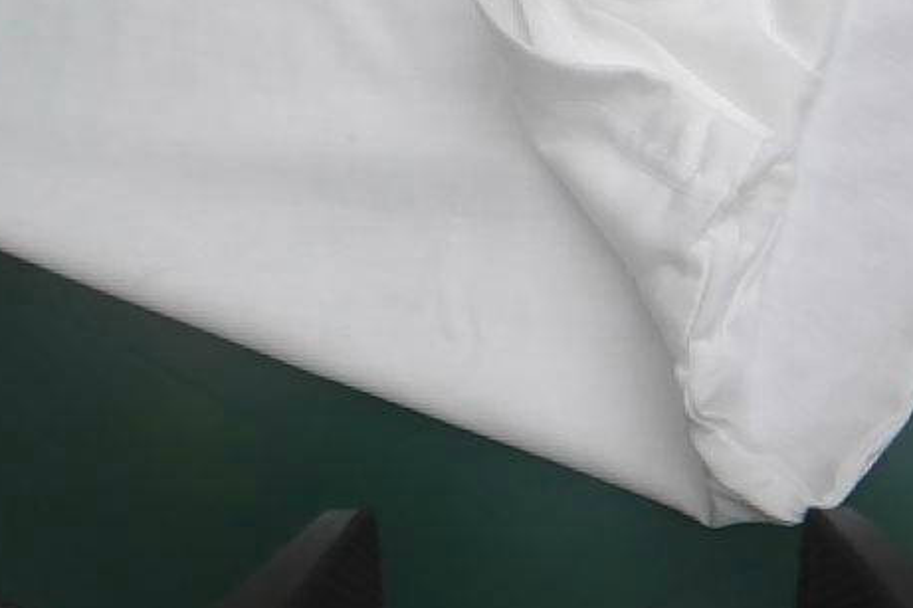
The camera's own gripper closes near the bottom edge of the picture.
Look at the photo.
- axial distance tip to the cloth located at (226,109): 8.3 in
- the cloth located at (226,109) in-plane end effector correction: Left 4.3 in; up 1.0 in
